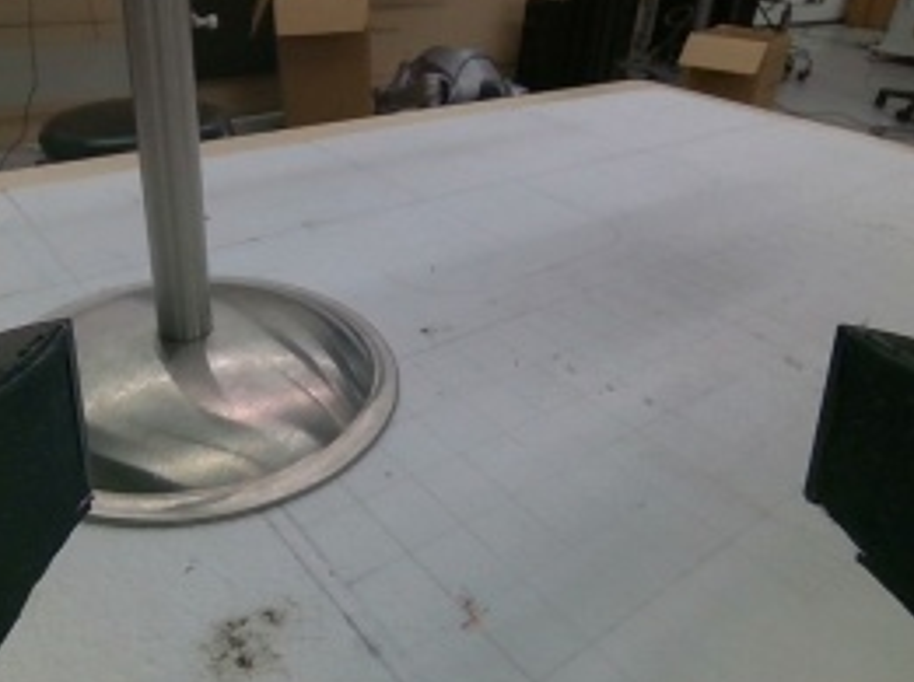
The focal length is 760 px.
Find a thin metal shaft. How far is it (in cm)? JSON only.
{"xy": [152, 1], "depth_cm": 20.8}
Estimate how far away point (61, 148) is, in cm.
118.3
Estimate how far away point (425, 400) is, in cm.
27.1
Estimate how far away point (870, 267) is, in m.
0.395
